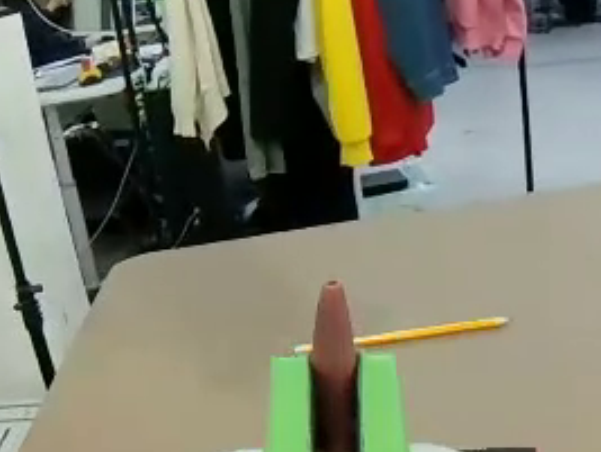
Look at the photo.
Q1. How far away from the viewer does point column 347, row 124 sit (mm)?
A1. 1814 millimeters

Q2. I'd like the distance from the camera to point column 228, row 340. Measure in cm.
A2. 71.5 centimeters

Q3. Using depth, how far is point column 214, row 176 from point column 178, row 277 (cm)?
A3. 227.7 centimeters

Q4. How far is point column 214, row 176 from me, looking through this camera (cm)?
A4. 311.8 centimeters

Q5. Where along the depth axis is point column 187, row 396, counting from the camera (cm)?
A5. 63.9 centimeters

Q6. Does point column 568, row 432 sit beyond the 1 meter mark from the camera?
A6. no

